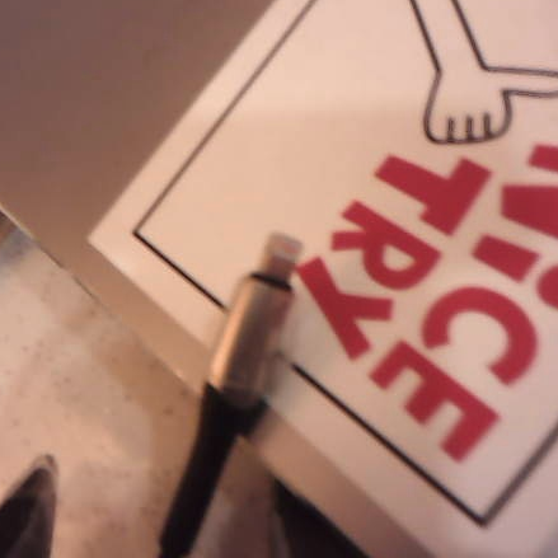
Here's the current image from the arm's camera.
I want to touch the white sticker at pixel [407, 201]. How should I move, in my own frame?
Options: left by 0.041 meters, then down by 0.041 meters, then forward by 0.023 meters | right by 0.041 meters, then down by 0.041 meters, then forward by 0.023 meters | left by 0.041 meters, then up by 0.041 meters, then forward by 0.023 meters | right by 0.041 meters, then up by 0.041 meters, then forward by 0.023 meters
right by 0.041 meters, then up by 0.041 meters, then forward by 0.023 meters
